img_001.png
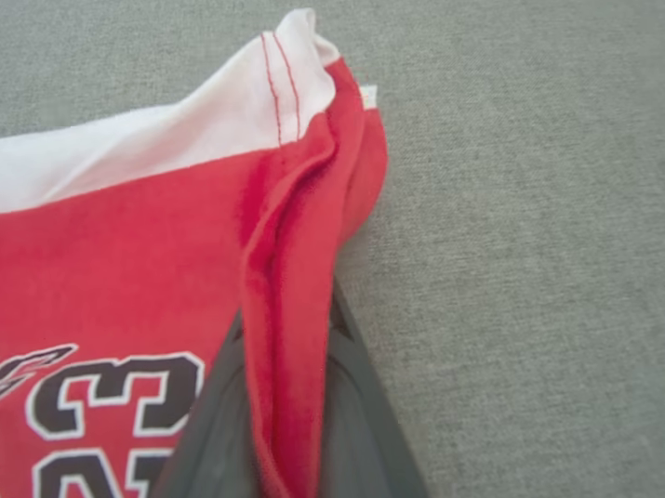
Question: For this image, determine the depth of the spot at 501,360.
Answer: approx. 12.0 centimeters

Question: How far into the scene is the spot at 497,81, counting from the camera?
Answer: approx. 17.1 centimeters

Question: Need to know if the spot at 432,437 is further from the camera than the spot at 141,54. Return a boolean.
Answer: false

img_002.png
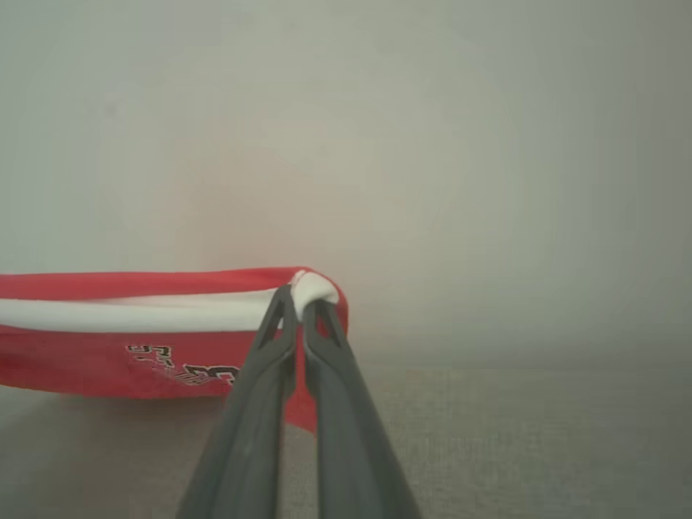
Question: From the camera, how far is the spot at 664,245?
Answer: approx. 31.6 centimeters

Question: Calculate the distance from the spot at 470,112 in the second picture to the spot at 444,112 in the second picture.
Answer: approx. 2.0 centimeters

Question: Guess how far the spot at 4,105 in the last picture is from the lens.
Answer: approx. 40.0 centimeters

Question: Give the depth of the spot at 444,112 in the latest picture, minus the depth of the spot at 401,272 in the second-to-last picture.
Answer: 18.1 centimeters

